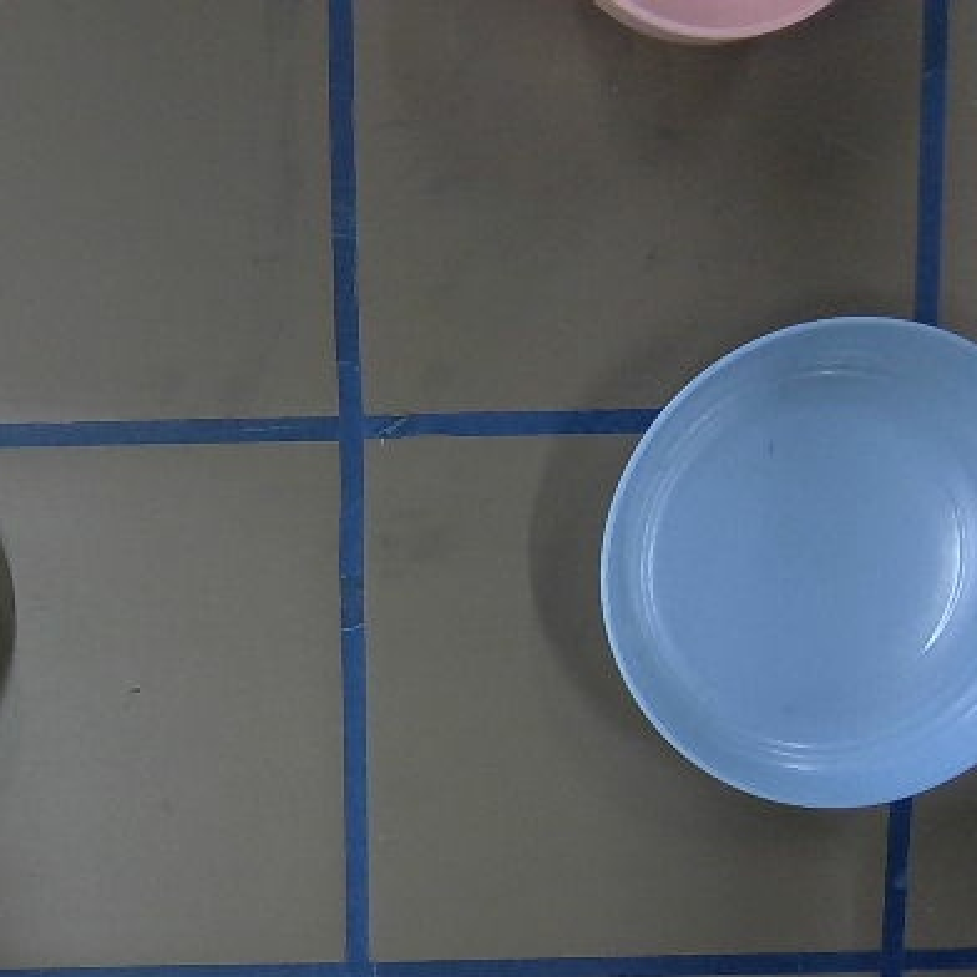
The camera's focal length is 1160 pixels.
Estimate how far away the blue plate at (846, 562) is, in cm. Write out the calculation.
Physical size ≈ 19.8 cm
Edges: (735, 786), (958, 340)
Apparent size = √((958 - 735)² + (786 - 340)²) = 499 px
Distance from the camera = focal length × physical size / apparent size = 1160 × 19.8 / 499 = 46.0 cm
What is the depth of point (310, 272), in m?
0.477
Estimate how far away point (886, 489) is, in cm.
48.5
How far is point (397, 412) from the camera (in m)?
0.485
